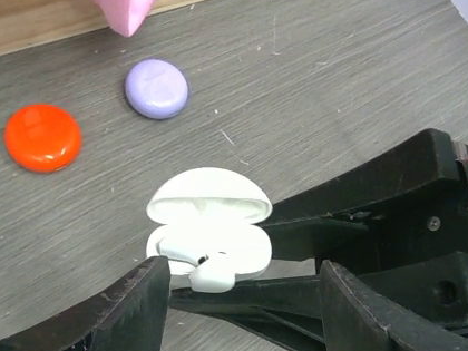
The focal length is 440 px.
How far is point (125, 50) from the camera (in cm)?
36.1
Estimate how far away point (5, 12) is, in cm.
29.1
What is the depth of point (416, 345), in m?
0.076
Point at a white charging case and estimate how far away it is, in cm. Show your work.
Pixel: (215, 205)
Edges: (149, 203), (266, 234)
Size in pixels = sqrt((266 - 149)^2 + (234 - 203)^2) = 121 px
Real size ≈ 4.7 cm
Distance = focal length * real size / size in pixels = 440 * 4.7 / 121 = 17.1 cm
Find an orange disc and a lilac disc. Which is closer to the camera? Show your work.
Orange disc: at (44, 138), depth ≈ 29.6 cm
Lilac disc: at (155, 87), depth ≈ 33.7 cm
Compare the depths: 29.6 < 33.7
Closer to the camera: orange disc
